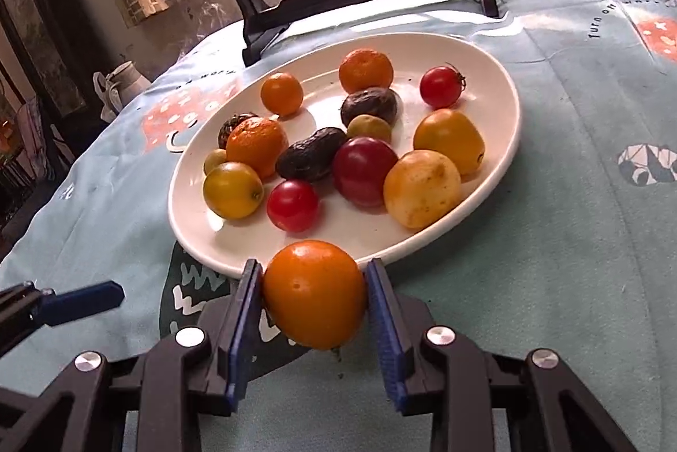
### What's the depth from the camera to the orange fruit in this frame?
Roughly 10.5 centimeters.

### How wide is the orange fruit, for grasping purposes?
That'd be about 3.6 centimeters.

